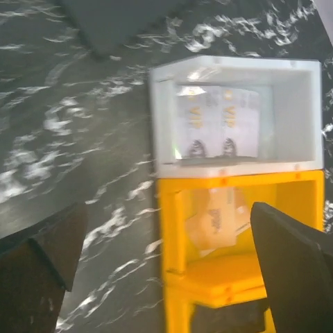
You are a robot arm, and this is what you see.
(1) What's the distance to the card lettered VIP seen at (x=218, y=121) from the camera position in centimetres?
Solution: 37.6 centimetres
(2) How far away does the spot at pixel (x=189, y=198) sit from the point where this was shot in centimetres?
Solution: 37.2 centimetres
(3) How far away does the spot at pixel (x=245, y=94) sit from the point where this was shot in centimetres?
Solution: 38.6 centimetres
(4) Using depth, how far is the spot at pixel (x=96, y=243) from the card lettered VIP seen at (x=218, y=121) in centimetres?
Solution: 20.8 centimetres
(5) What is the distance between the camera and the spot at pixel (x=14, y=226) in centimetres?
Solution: 32.8 centimetres
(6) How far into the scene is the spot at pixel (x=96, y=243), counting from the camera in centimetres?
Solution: 35.1 centimetres
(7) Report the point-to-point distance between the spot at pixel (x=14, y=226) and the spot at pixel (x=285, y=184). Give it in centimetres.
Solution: 32.6 centimetres
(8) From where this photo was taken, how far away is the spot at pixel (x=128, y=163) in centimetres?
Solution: 35.8 centimetres
